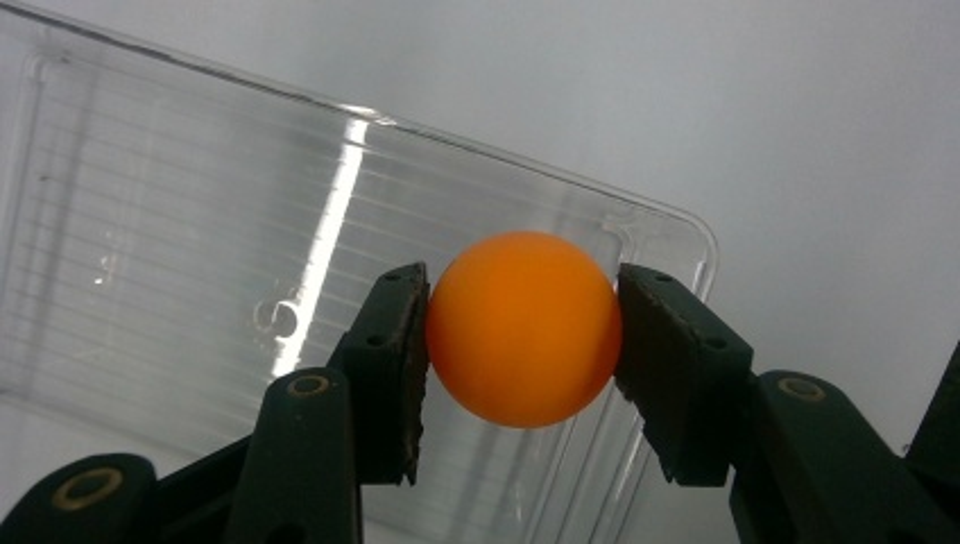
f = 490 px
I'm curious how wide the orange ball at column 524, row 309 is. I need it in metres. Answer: 0.033
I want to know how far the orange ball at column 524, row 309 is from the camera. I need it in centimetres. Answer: 7.7
